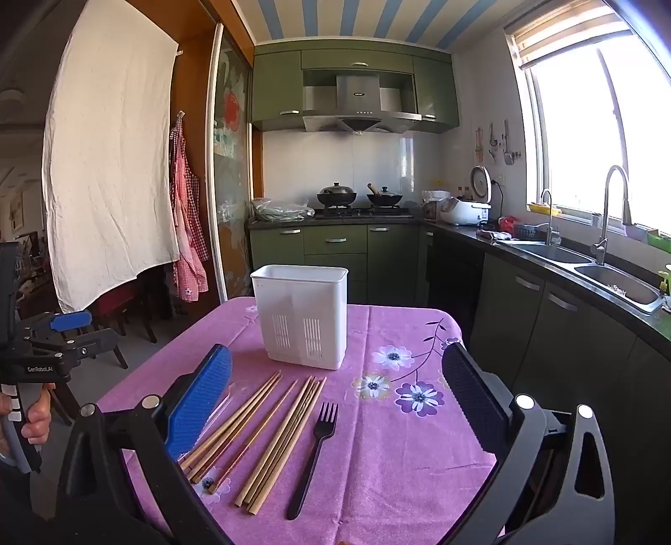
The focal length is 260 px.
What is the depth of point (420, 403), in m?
0.319
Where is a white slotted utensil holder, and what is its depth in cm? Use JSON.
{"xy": [302, 315], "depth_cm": 37.8}
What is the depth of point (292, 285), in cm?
36.4
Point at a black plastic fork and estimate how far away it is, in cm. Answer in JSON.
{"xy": [315, 454], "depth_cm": 24.6}
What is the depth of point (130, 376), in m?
0.342
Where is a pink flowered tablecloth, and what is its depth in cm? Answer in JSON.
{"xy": [398, 461], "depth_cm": 23.2}
